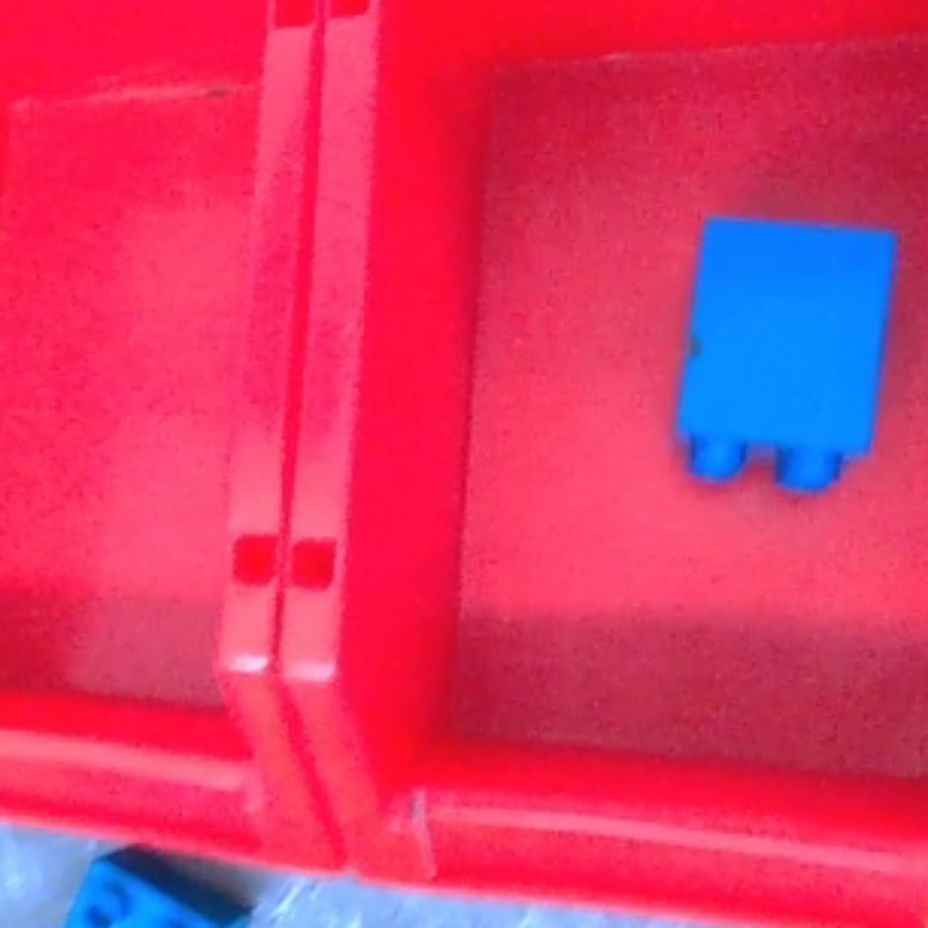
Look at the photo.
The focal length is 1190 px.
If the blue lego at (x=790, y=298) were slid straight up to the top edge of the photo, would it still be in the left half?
no
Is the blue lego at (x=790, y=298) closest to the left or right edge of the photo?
right
